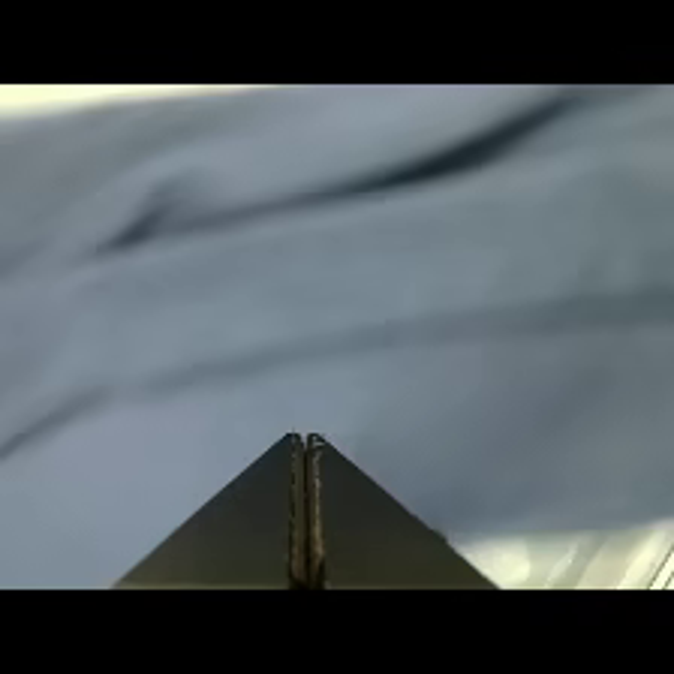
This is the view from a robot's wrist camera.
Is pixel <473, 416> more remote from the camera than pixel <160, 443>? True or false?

true

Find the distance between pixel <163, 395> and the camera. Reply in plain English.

It's 9.5 inches away.

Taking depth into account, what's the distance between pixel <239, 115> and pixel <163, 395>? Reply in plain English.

Straight line: 3.9 inches.

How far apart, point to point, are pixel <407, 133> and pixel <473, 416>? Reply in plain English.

It's about 5.0 inches.

